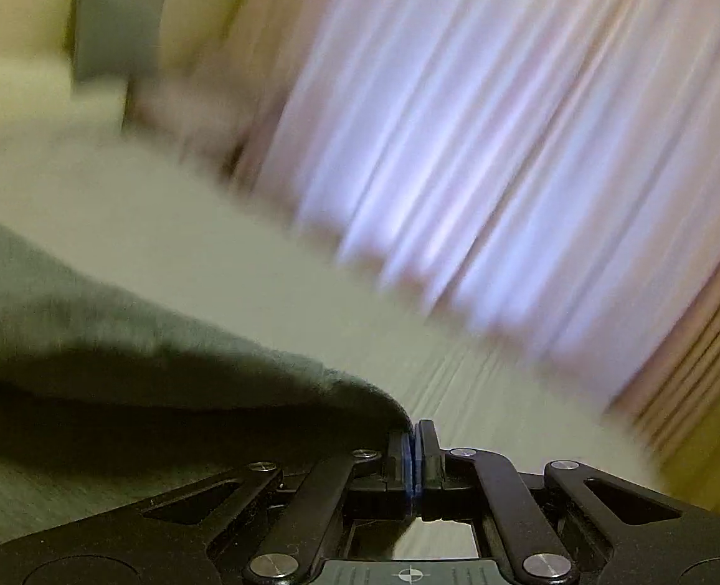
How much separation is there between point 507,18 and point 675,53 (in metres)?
0.486

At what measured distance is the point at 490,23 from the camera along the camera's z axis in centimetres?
112.3

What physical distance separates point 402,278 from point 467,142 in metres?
0.467

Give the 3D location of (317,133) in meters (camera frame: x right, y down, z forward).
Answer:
(-0.144, -0.512, 1.438)

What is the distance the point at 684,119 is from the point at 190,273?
50.53 inches

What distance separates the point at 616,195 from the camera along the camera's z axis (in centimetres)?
110.9

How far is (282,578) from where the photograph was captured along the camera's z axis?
0.177 ft

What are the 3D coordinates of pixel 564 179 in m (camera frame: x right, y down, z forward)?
(0.555, -0.319, 1.164)

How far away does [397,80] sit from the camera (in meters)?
1.287

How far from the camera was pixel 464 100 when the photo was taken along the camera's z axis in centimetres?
122.5

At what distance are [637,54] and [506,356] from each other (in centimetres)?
91.9

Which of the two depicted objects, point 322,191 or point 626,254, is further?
point 322,191

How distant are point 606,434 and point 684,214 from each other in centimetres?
64.4

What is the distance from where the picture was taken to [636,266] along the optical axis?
113.4 cm

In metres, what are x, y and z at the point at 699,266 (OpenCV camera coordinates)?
(0.945, -0.088, 1.047)

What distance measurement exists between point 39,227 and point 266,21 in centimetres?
105.9

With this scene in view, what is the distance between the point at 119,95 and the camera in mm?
1197

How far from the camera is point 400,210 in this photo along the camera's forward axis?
140.7 cm

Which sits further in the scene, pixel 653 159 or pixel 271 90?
pixel 271 90

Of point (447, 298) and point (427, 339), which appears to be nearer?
point (427, 339)

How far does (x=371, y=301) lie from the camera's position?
3.738 feet
